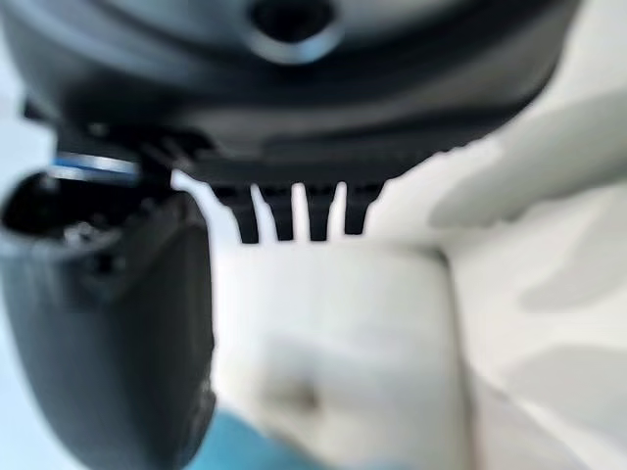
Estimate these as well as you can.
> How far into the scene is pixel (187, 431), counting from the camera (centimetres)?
About 9.1cm.
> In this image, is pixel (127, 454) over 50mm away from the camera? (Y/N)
Y.
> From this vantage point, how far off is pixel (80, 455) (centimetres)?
About 7.3cm.
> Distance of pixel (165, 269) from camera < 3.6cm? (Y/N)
N.
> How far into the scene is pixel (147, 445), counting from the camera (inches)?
About 3.1in.
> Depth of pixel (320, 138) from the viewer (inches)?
About 2.4in.
